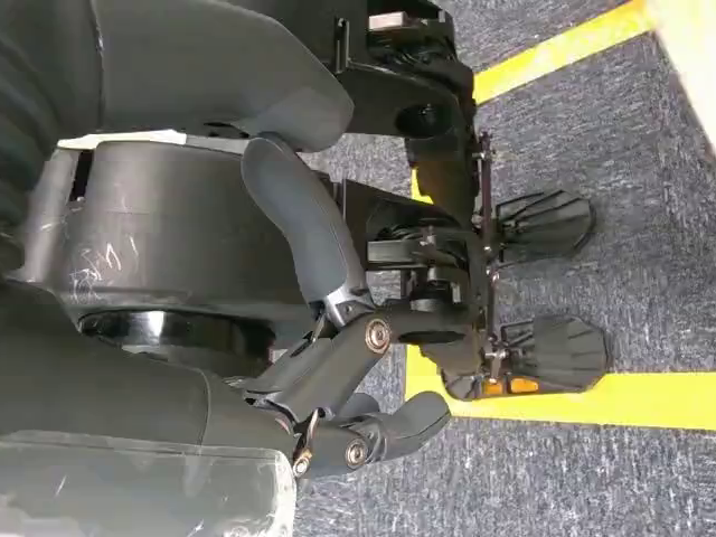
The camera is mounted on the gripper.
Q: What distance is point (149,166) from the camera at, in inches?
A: 10.1 in
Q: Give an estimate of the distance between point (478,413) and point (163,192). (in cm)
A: 58.5 cm
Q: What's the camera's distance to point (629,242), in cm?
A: 61.8 cm
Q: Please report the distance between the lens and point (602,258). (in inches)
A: 25.0 in
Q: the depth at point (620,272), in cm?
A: 61.5 cm
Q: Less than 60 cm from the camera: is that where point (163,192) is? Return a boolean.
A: true
